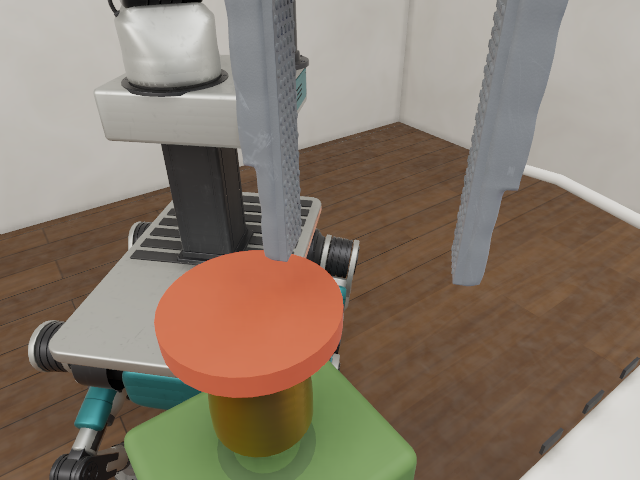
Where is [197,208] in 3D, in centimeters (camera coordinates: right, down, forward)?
(-22.0, -5.6, 83.7)

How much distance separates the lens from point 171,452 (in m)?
0.271

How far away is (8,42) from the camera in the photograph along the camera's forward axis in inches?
65.24

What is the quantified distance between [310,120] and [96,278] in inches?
56.21

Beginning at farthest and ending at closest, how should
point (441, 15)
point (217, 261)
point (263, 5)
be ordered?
point (441, 15) > point (217, 261) > point (263, 5)

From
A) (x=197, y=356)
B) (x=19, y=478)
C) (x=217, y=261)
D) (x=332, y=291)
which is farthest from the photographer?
(x=19, y=478)

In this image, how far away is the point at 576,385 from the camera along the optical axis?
50.19 inches

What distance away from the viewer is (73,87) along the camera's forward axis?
6.035 feet

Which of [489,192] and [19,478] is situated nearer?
[489,192]

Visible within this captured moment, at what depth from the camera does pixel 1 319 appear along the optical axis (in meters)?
1.506

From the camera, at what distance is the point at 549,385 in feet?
4.185

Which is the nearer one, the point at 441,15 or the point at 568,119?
the point at 568,119

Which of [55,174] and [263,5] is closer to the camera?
[263,5]

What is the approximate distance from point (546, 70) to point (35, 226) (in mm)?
2235

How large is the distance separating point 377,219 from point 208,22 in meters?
1.426

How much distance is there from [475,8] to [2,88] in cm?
210.4

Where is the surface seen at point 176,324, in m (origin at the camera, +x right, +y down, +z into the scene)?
(-0.063, 0.037, 0.205)

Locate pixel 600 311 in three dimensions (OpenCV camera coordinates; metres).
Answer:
(0.913, 0.233, 1.518)

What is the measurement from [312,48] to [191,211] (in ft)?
5.961

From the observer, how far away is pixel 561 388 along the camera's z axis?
1267 millimetres

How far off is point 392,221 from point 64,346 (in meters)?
1.468

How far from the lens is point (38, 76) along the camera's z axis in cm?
175.5

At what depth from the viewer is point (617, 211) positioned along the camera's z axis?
570 mm
